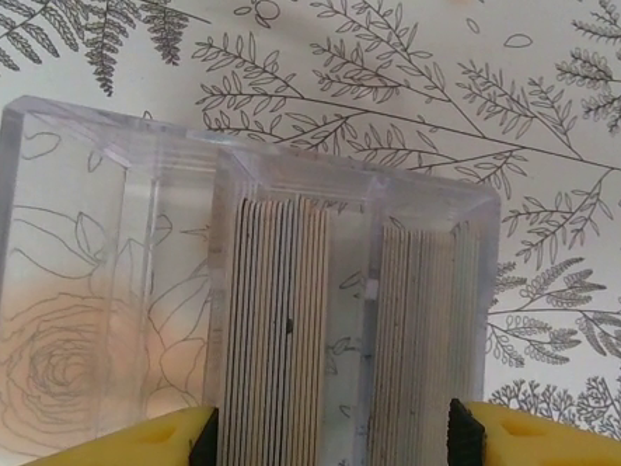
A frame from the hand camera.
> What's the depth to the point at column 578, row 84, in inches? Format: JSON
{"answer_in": 7.5}
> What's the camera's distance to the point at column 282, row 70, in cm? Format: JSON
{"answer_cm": 16.1}
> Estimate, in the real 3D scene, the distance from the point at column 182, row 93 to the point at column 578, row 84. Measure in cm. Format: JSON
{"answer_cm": 13.8}
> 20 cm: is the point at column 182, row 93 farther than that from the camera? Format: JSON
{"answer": false}
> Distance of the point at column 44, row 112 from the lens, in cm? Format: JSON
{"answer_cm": 14.3}
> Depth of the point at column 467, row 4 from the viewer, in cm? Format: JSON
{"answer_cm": 18.0}
